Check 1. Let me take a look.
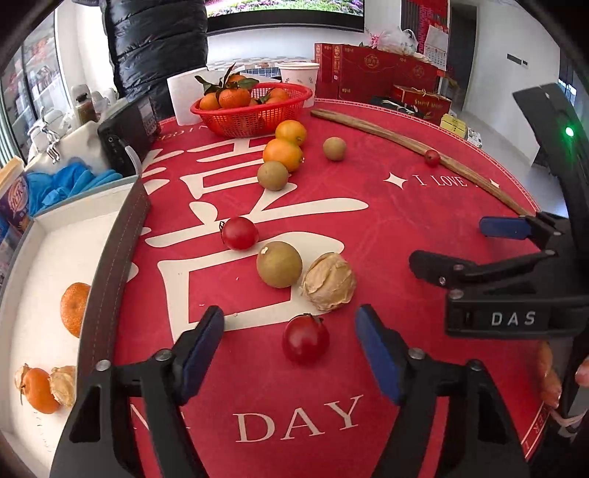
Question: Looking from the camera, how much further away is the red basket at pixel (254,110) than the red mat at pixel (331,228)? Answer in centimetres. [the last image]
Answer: 4.8 cm

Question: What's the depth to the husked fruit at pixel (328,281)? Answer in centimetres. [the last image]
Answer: 10.9 cm

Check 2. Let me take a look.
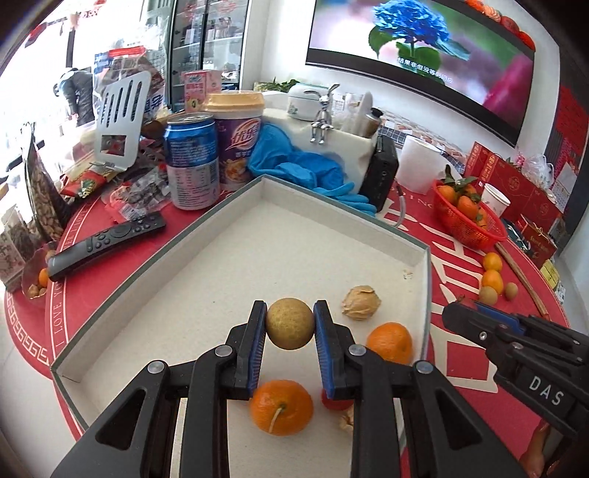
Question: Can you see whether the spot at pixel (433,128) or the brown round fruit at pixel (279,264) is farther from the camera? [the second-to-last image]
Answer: the spot at pixel (433,128)

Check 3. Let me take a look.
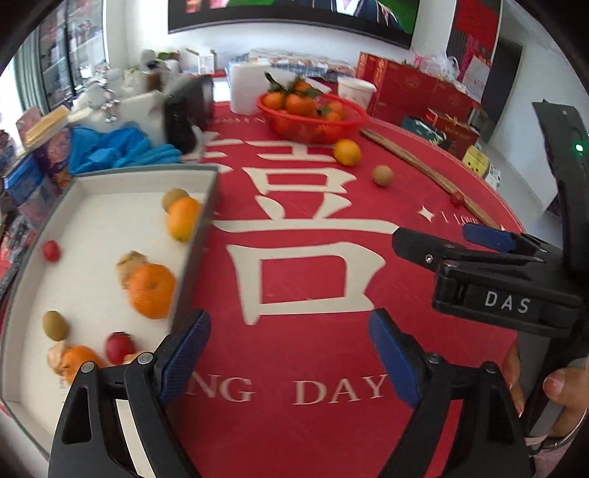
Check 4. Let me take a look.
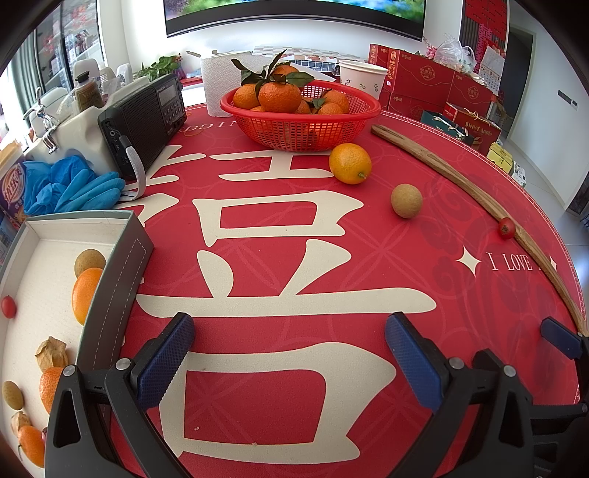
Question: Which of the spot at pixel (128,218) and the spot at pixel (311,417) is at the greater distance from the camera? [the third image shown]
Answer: the spot at pixel (128,218)

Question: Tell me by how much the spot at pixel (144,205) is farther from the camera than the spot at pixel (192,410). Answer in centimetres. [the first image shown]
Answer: 8.3 cm

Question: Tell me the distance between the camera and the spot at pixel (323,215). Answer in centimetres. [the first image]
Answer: 16.9 cm

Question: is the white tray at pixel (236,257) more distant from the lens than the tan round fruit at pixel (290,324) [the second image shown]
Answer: yes

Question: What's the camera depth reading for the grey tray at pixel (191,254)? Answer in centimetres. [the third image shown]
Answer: 14.0 cm

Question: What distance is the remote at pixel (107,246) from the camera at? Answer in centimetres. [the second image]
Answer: 17.6 cm

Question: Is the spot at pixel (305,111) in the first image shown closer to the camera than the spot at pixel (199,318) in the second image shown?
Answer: no

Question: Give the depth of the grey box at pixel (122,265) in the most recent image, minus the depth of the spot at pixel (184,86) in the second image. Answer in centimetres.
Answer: -12.6 cm

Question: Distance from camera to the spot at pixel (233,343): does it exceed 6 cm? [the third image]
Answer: yes

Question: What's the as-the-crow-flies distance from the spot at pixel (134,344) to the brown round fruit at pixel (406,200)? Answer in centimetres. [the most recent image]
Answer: 19.7 cm

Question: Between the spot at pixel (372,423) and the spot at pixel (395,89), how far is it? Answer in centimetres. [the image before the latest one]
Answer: 151.5 cm

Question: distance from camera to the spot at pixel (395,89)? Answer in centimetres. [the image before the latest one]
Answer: 99.0 cm

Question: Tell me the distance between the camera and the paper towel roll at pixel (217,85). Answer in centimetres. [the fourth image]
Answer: 23.8 cm

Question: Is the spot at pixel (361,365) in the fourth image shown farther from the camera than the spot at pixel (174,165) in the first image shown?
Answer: no

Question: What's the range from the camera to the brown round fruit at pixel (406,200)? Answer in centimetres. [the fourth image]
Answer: 14.0 cm

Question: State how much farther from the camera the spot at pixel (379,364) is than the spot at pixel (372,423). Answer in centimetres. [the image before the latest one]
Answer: 2.5 cm

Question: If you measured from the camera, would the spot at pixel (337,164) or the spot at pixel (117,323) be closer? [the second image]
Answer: the spot at pixel (117,323)

